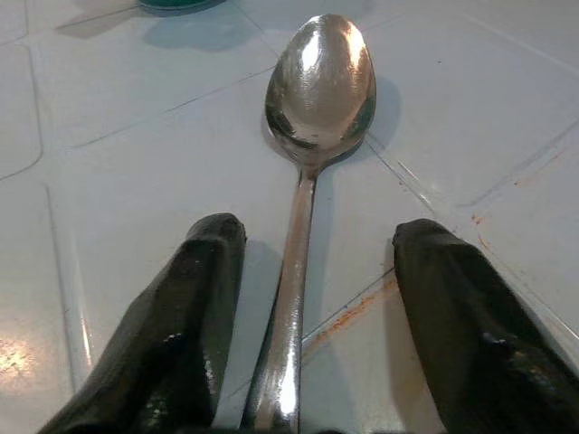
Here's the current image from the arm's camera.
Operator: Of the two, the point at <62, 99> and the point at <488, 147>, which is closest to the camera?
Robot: the point at <488, 147>
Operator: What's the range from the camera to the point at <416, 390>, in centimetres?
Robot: about 8.4 cm
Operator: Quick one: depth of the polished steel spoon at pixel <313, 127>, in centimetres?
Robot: about 12.4 cm
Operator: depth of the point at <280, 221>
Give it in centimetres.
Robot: about 11.6 cm
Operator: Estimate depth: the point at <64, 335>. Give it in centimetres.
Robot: about 9.7 cm
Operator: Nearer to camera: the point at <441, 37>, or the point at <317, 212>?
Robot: the point at <317, 212>
